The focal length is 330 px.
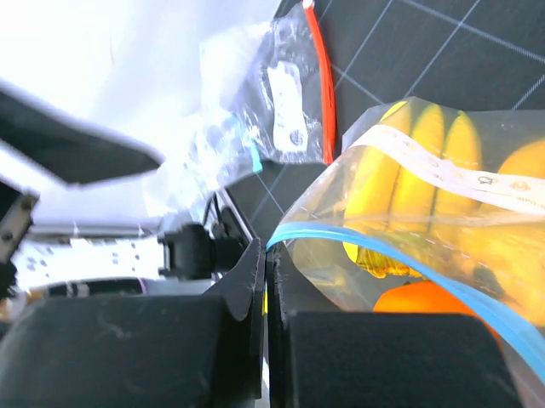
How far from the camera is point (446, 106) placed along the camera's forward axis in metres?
0.348

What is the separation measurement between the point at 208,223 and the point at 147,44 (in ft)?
1.139

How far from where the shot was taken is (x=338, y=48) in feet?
1.530

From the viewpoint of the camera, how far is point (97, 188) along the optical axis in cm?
72.5

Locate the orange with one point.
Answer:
(427,304)

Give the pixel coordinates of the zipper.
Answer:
(400, 255)

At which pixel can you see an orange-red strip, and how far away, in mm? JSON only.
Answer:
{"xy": [327, 93], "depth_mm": 455}

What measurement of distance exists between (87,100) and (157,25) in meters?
0.185

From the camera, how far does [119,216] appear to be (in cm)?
81.0

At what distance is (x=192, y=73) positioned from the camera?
649mm

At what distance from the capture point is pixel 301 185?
0.503 meters

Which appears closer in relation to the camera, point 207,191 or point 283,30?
point 283,30

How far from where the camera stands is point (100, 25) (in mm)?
524

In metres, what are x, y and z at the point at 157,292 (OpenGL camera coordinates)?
(-0.300, -0.231, -0.859)

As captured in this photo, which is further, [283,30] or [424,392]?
[283,30]

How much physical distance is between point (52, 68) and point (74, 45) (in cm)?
5.4

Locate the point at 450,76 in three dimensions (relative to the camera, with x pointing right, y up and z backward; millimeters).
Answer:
(185, 134, -348)

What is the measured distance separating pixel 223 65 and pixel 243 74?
1.67 inches

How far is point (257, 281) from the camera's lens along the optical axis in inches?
3.67
